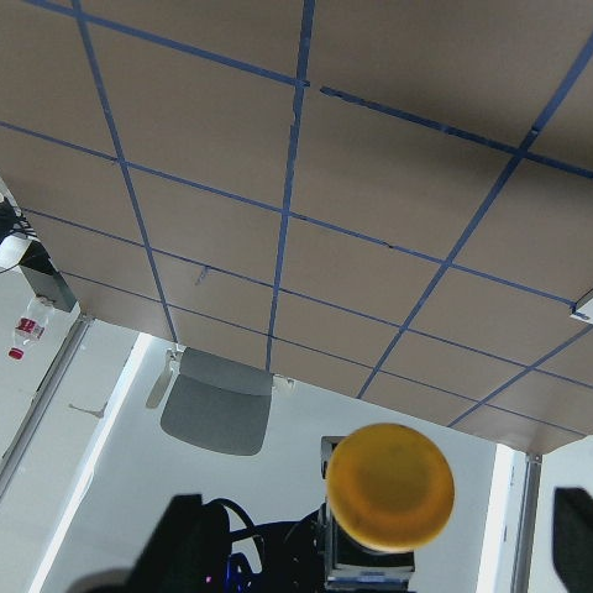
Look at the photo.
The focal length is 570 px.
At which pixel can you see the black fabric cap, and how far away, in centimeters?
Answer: Black fabric cap not found
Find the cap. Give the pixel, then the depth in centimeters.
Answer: (x=391, y=483), 18.2 centimetres
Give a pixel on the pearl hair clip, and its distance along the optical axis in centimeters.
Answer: Not found
